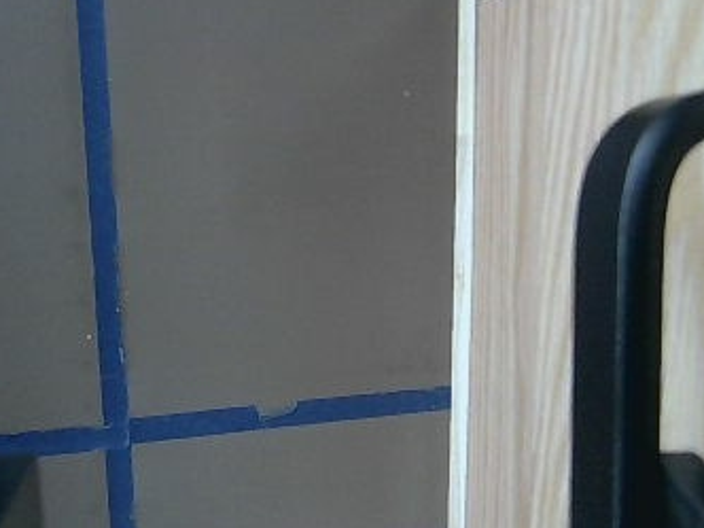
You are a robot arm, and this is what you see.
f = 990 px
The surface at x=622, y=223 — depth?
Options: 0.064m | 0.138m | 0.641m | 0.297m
0.138m
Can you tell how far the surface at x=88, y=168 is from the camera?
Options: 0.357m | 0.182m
0.357m
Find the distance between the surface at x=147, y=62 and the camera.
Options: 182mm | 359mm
359mm
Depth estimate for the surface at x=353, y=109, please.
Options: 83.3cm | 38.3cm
38.3cm
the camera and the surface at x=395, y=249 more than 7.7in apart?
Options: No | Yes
Yes
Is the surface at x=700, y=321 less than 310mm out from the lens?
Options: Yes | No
Yes
